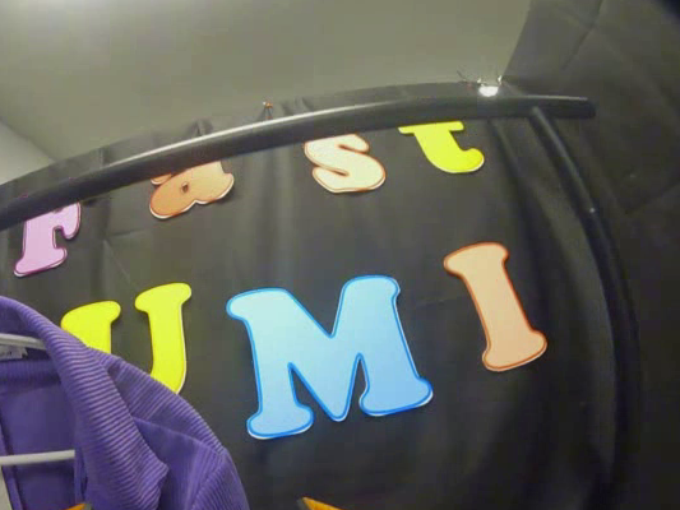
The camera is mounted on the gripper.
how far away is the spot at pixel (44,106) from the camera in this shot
210.2 cm
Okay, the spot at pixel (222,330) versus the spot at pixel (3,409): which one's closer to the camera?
The spot at pixel (3,409)
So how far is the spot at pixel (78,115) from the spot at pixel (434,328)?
278.9 cm
